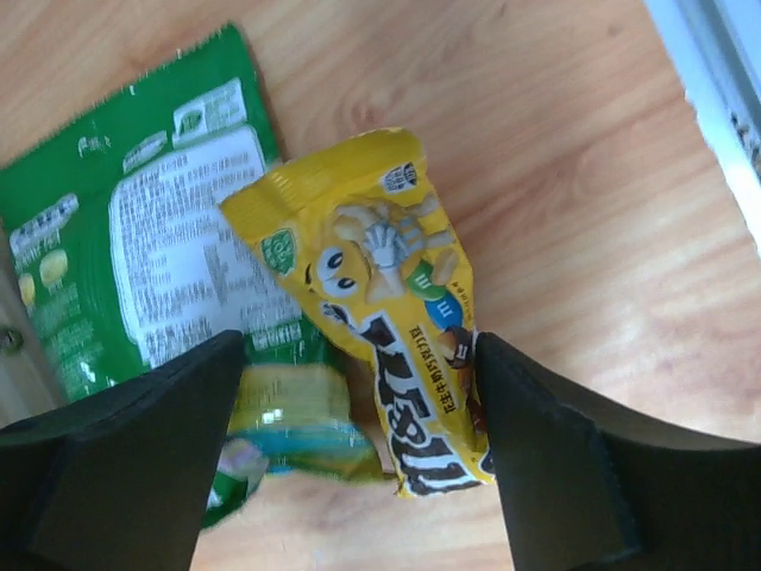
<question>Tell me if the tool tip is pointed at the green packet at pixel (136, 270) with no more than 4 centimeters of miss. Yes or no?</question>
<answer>no</answer>
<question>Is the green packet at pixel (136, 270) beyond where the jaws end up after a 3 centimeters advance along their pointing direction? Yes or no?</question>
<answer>no</answer>
